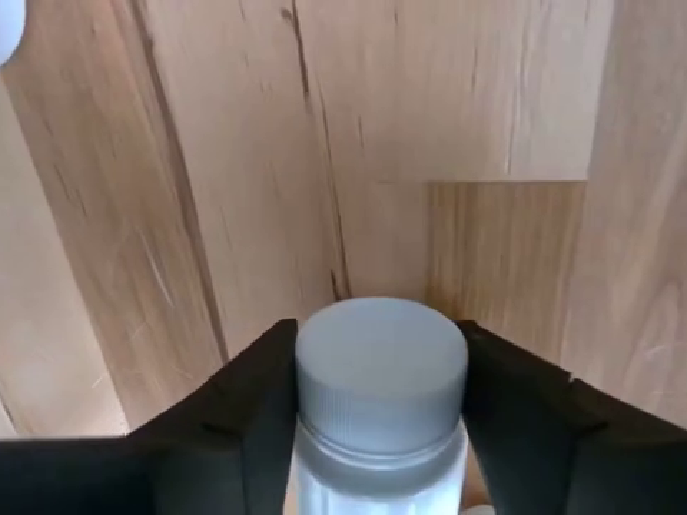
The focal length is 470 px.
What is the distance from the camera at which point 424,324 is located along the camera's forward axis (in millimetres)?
98

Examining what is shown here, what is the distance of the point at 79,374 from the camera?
0.159 meters

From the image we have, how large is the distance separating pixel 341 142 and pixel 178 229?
51 mm

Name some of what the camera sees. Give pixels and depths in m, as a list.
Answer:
- white cap [382,351]: 0.091 m
- white pill bottle [382,386]: 0.082 m

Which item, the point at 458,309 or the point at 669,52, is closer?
the point at 669,52

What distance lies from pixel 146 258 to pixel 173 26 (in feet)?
0.202

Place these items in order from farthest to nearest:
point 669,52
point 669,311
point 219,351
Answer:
point 219,351 > point 669,311 > point 669,52

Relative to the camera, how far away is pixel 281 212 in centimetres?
11.6

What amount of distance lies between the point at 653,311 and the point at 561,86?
5.6 centimetres

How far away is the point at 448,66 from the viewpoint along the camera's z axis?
3.68 inches

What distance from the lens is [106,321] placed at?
0.474 ft

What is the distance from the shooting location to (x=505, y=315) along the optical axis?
0.376ft

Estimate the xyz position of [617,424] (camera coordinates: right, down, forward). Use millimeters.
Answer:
(36, 22, 61)

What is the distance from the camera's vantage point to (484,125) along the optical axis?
0.318 feet

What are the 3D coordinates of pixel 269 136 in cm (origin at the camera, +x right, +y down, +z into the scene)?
(-1.7, -2.8, 10.8)

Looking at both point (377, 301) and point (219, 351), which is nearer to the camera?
point (377, 301)

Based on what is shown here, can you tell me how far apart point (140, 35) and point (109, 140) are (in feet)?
0.092

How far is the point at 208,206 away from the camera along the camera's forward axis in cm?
11.9
